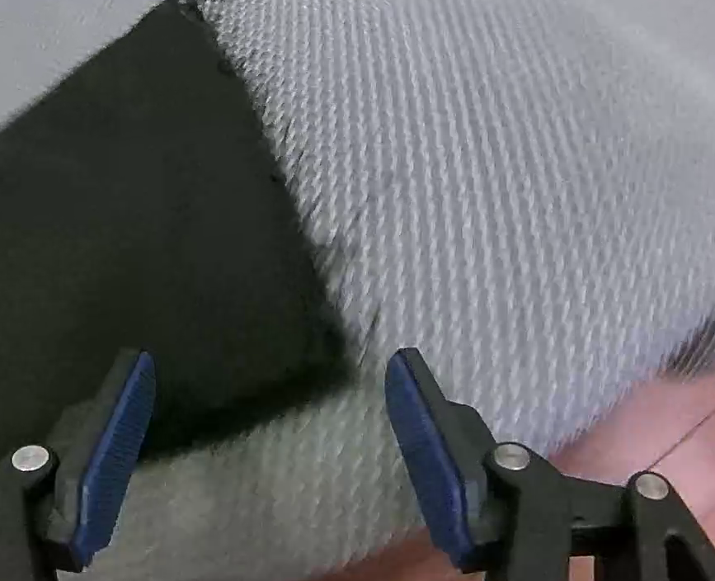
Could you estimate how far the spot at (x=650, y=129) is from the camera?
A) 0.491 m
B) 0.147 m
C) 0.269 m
B
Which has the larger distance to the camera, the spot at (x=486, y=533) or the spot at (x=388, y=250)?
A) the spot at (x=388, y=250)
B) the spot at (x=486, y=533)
A
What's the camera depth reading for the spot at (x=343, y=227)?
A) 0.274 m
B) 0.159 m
B
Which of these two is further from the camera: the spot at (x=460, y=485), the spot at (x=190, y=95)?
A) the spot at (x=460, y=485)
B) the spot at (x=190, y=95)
B
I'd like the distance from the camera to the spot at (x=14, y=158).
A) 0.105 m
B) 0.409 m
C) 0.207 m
C
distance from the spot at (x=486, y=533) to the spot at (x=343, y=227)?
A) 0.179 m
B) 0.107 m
B
